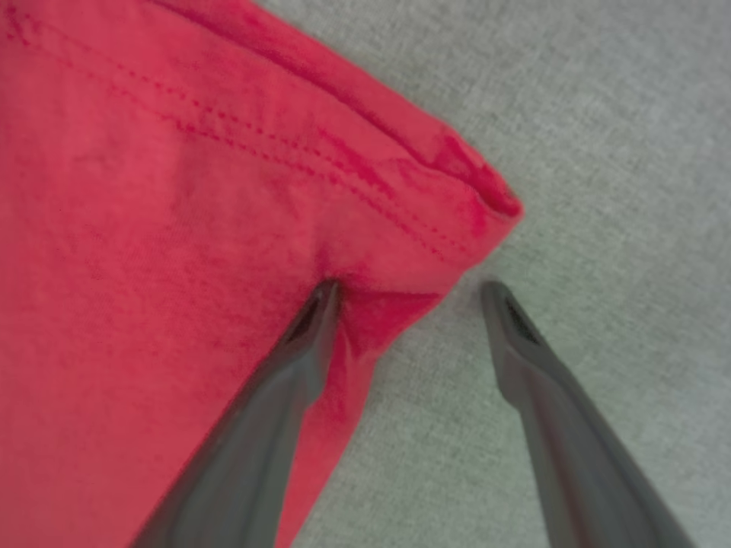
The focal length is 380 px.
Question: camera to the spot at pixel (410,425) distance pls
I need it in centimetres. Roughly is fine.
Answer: 10

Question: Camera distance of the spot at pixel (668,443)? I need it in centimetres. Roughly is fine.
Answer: 11

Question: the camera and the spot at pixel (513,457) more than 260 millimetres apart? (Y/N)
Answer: N

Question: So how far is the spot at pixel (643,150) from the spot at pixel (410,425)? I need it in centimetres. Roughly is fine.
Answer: 9

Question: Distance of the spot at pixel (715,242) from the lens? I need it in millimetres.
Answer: 89

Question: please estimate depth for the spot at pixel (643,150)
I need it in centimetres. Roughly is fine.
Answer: 8

